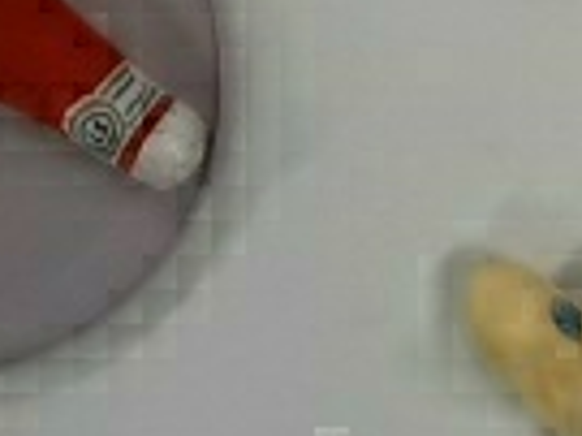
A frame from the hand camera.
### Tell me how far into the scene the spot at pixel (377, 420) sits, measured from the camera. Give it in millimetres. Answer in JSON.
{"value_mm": 531}

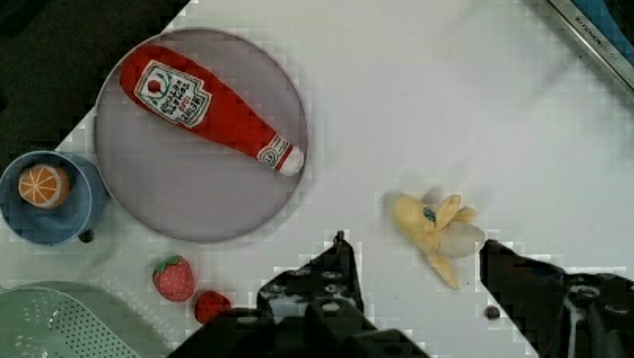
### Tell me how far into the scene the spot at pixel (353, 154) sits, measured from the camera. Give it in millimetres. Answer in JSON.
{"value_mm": 605}

